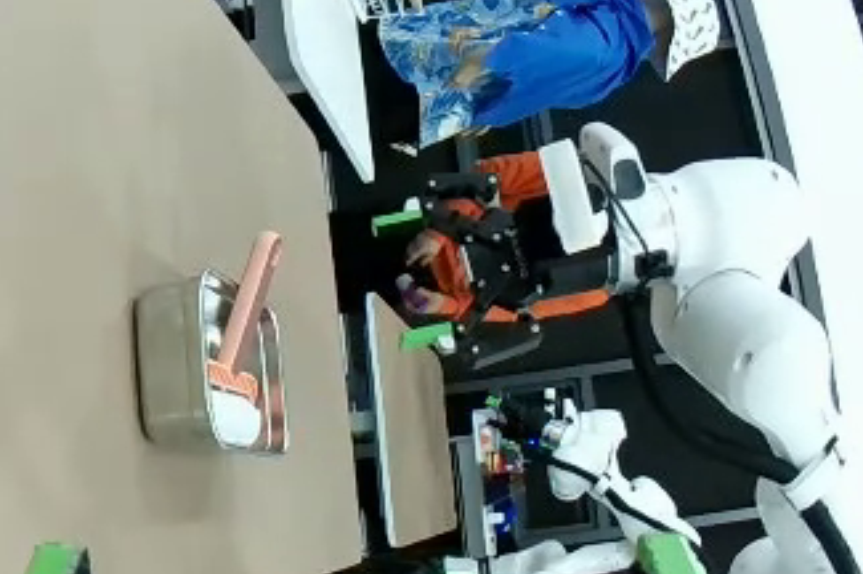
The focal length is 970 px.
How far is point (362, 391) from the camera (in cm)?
206.4
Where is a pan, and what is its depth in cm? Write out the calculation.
Location: (171, 357)
Edge pixels: (203, 272), (216, 449)
Span in the image = √((216 − 203)² + (449 − 272)²) = 177 px
True span ≈ 12.0 cm
Distance from the camera = focal length × true span / span in the image = 970 × 12.0 / 177 = 65.8 cm
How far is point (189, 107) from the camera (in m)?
0.840
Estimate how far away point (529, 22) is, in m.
2.256
